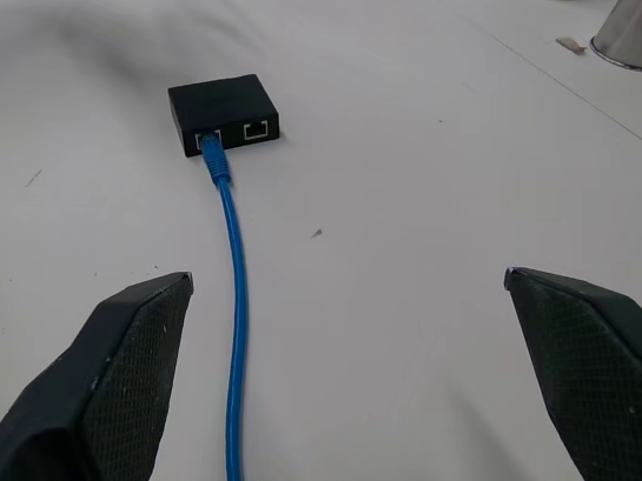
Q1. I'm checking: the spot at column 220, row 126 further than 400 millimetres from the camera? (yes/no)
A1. No.

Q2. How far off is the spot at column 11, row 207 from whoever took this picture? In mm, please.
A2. 226 millimetres.

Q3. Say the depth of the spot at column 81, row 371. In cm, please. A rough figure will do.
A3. 6 centimetres.

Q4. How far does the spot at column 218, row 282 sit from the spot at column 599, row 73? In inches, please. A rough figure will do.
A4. 13 inches.

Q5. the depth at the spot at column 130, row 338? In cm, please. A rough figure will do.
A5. 7 centimetres.

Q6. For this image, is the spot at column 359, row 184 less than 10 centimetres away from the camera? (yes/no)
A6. No.

